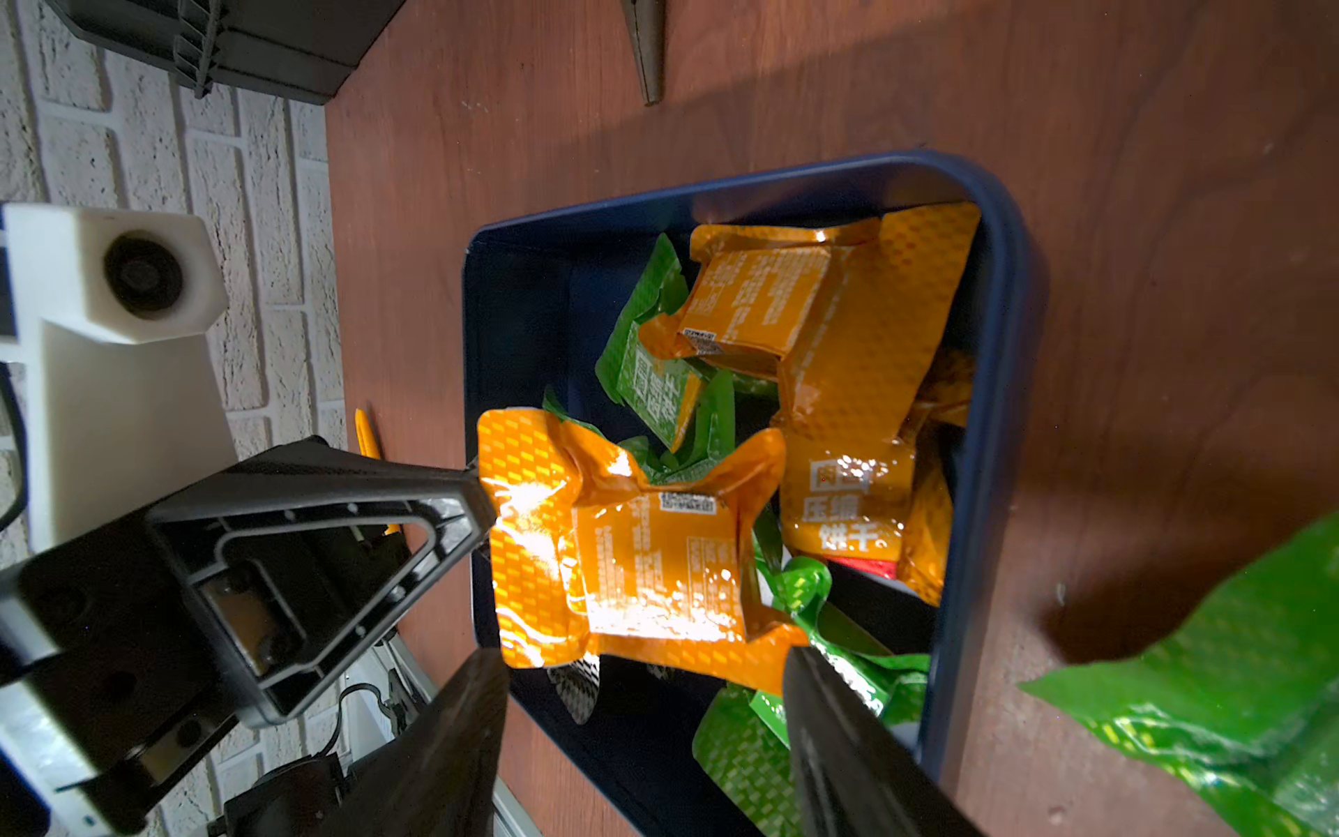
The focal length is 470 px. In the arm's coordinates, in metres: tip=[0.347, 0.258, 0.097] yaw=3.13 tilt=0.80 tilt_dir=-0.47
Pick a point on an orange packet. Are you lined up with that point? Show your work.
Orange packet: at (653, 566)
Spot straight below the gripper: (726, 628)
Error right in the image ≈ -0.018 m
Error up in the image ≈ 0.012 m
Image right, in the arm's axes = (cos(yaw), sin(yaw)) = (cos(3.13), sin(3.13)) = (-1.000, 0.012)
Image up, in the arm's axes = (-sin(yaw), cos(yaw)) = (-0.012, -1.000)
Move = error right · image right + error up · image up = -0.018 · (-1.000, 0.012) + 0.012 · (-0.012, -1.000) = (0.018, -0.012) m
Goal = tip + move = (0.347, 0.258) + (0.018, -0.012) = (0.365, 0.246) m
Length of the move = √(0.018² + (-0.012)²) = 0.022 m
Lined up (within 0.02 m)? 0.022 ≥ 0.02, so no
